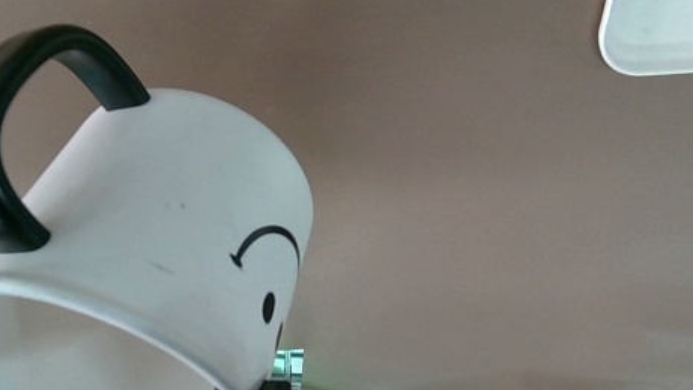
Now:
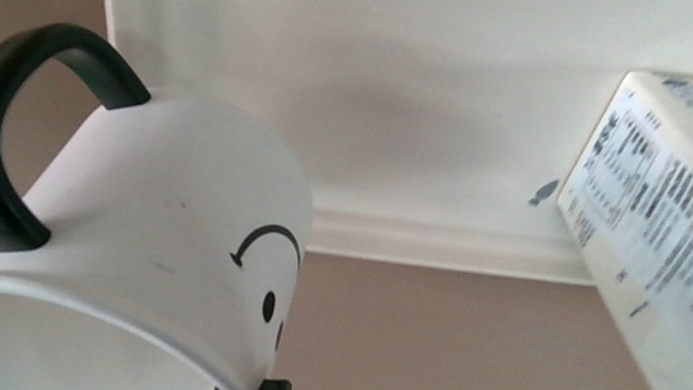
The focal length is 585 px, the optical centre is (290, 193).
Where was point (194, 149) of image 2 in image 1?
moved
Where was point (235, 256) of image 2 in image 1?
moved
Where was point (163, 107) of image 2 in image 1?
moved
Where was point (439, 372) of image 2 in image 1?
out of view
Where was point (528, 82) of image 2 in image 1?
out of view
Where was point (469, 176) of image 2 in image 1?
out of view
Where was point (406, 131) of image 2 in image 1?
out of view
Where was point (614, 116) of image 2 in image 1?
out of view
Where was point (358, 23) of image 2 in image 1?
out of view
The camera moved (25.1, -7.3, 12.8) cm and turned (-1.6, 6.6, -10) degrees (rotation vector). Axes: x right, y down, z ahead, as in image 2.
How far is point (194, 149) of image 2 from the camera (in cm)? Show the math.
Same point in image 1: it moved, so can't triangulate
Depth ≈ 16.0 cm
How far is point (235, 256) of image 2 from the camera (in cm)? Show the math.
Same point in image 1: it moved, so can't triangulate
Depth ≈ 14.9 cm
